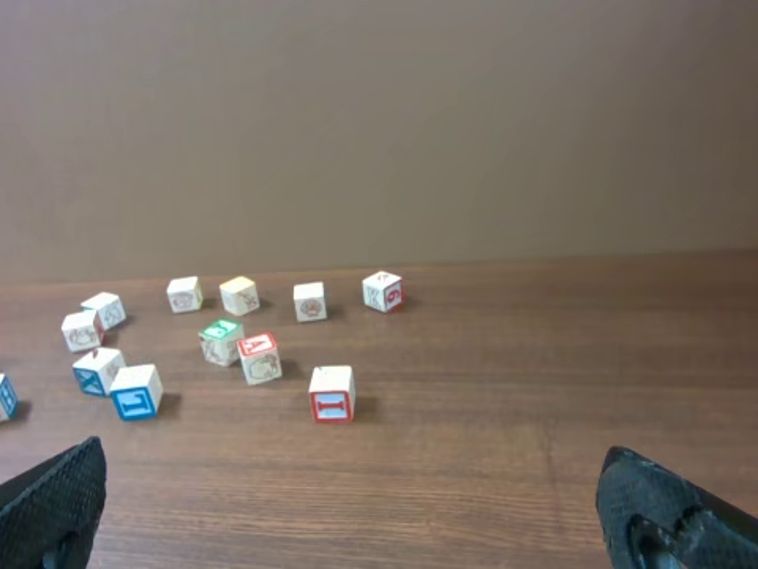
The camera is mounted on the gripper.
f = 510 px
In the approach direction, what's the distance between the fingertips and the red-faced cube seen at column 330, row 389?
24 cm
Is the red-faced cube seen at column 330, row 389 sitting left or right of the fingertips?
left
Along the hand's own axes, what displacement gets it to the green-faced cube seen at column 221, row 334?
left 12 cm, down 16 cm, forward 33 cm
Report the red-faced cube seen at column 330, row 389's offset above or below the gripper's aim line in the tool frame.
down 15 cm
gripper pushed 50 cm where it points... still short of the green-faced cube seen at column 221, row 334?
no
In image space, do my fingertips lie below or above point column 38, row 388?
below
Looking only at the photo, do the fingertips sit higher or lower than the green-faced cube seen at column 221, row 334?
lower
